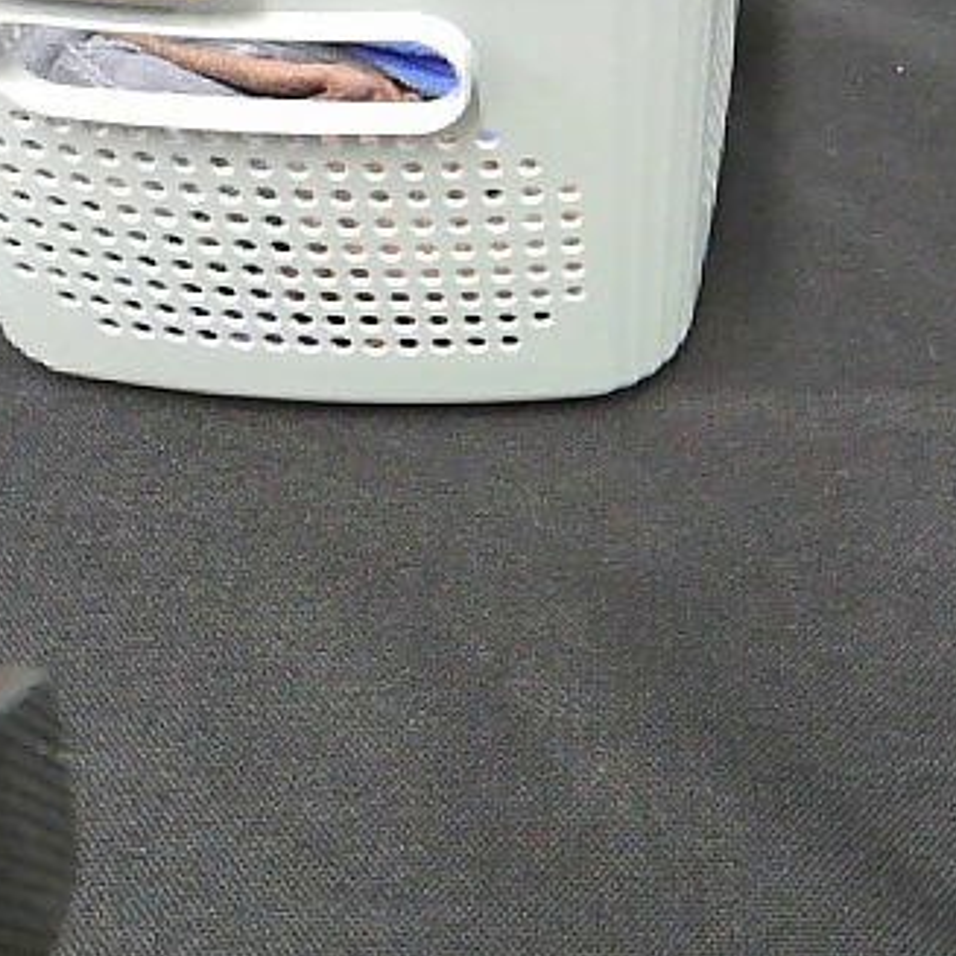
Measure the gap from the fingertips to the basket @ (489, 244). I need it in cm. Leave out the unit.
29.7
